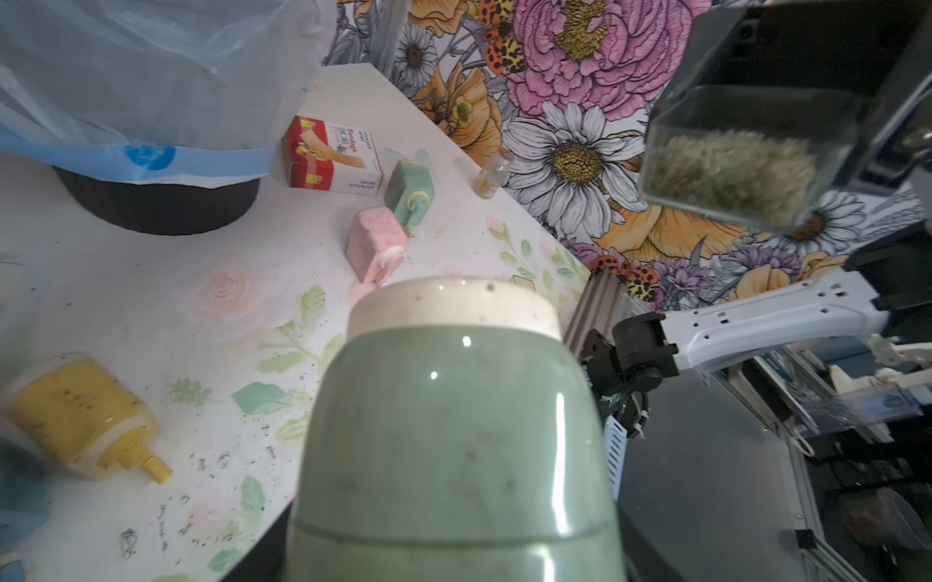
- What's the pink sharpener at pixel (376, 247)'s width? (in centimetres)
- 8.8 centimeters
- depth check: the box at pixel (331, 160) vs the pink sharpener at pixel (376, 247), which is farther
- the box
